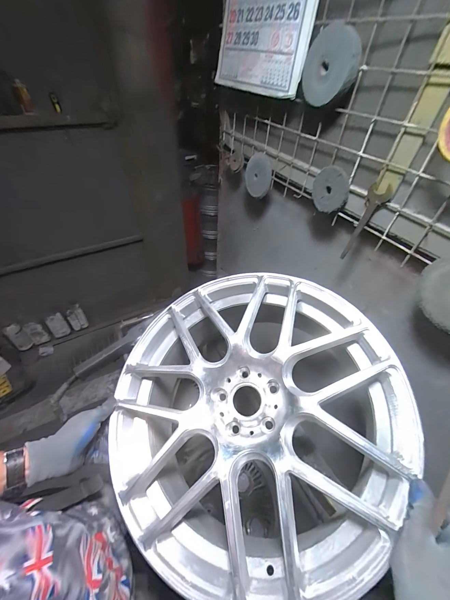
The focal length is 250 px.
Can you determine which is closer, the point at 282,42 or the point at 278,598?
the point at 278,598

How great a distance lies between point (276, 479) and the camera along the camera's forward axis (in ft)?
1.240

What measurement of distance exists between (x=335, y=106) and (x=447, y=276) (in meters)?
0.345

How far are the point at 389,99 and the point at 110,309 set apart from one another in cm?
154.5

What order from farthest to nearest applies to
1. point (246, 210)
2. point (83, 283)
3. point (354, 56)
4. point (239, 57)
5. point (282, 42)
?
point (83, 283) > point (246, 210) > point (239, 57) > point (282, 42) > point (354, 56)

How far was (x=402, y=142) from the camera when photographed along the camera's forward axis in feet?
1.248

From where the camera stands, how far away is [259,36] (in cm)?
48.9

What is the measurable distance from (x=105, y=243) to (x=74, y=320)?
486mm

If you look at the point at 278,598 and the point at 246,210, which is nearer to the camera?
the point at 278,598

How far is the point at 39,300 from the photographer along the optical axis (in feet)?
4.169

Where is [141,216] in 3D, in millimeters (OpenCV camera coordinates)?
(-530, -528, 1565)

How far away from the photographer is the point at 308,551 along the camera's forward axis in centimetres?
35.6

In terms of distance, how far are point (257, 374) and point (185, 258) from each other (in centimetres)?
150.1

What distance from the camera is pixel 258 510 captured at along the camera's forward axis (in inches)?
30.70

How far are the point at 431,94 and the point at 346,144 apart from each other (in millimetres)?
140

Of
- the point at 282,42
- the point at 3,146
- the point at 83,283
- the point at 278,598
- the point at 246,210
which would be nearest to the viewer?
the point at 278,598

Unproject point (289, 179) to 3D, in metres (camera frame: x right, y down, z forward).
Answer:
(0.152, -0.286, 0.589)

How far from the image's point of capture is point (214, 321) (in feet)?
1.724

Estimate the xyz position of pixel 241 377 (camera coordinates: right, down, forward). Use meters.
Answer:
(0.034, 0.159, 0.505)

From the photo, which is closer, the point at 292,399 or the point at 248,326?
the point at 292,399

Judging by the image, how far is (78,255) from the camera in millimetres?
1289

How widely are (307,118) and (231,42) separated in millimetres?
288

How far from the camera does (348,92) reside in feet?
1.384
